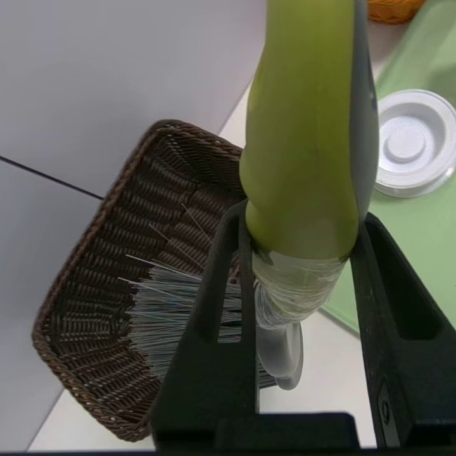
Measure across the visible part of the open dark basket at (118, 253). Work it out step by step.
True span ≈ 31.0 cm
Edges: (80, 403), (194, 125)
Span in the image = √((194 − 80)² + (403 − 125)²) = 300 px
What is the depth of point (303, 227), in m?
0.098
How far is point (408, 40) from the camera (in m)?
0.469
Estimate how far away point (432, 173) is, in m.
0.391
